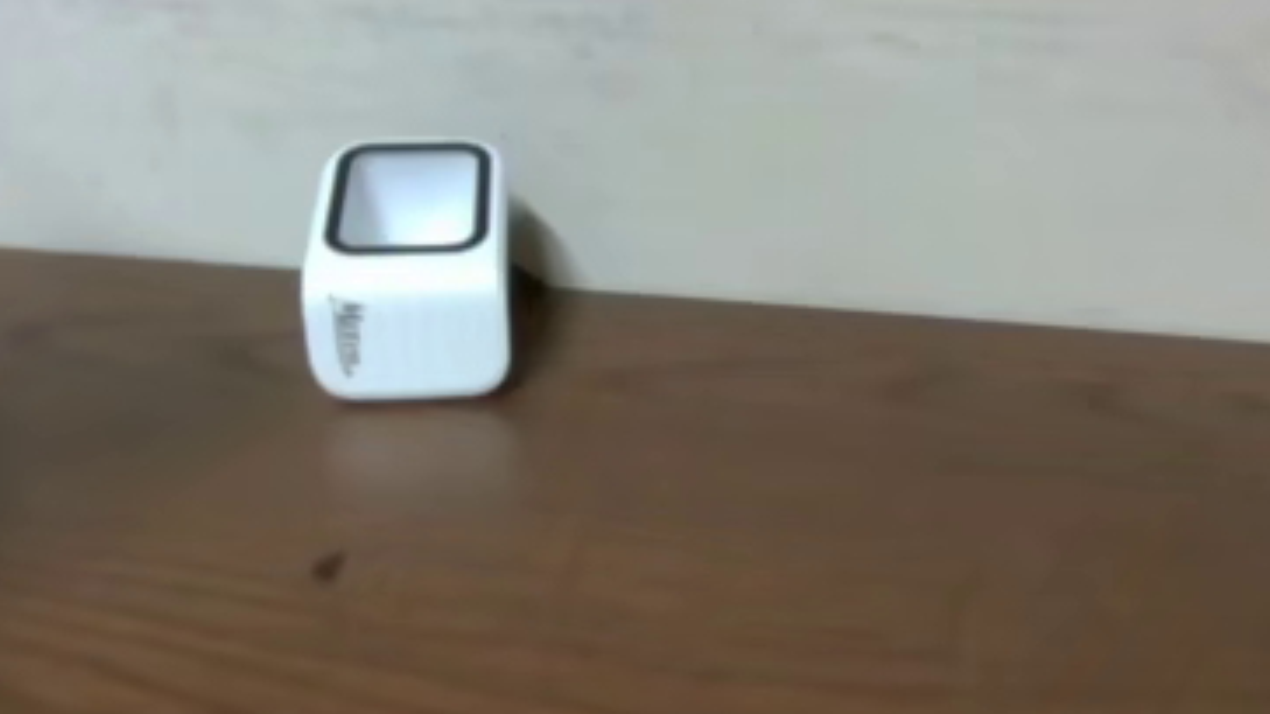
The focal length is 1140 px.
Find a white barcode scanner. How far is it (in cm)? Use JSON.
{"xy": [407, 267], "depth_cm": 48.7}
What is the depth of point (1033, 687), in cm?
36.2
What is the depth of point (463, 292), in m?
0.486
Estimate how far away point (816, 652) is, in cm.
37.3
